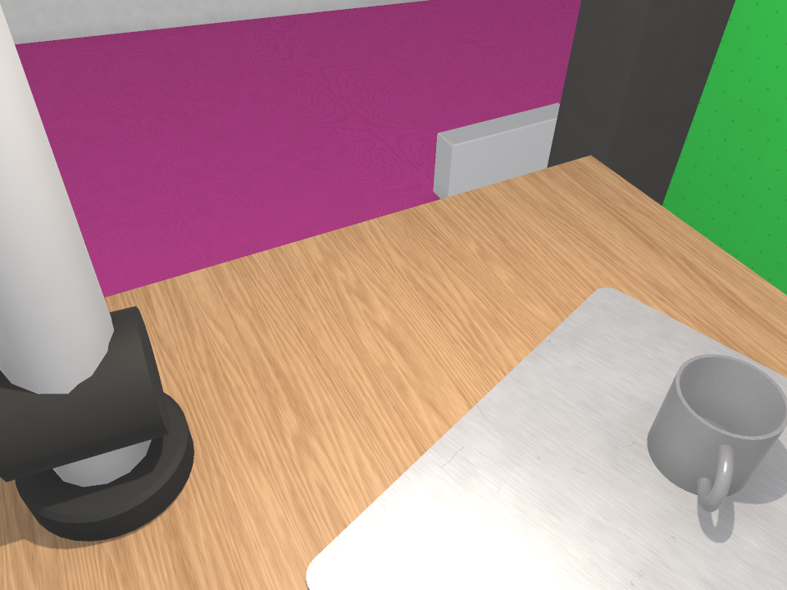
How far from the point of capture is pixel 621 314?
68.2 centimetres

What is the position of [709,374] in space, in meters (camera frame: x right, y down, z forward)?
(0.261, 0.066, 0.548)

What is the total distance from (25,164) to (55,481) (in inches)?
10.06

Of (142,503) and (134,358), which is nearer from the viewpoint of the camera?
(134,358)

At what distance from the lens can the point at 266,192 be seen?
2165 mm

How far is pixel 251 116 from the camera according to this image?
2.54 metres

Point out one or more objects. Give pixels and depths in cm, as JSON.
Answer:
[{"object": "mug", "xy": [727, 408], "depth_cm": 56.2}]

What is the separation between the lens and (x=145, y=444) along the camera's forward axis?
507mm

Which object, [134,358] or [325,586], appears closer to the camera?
[134,358]

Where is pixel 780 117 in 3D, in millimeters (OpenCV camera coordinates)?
(511, -234, 874)

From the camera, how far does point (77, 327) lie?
1.348 feet

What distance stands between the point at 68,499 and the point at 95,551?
0.04 metres

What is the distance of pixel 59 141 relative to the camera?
237.8 centimetres

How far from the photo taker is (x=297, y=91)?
2.71 meters

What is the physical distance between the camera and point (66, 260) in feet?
1.28

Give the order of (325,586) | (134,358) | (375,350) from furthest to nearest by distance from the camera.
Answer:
(375,350)
(325,586)
(134,358)

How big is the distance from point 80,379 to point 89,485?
0.352 feet

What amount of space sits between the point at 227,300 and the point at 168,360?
0.09 meters
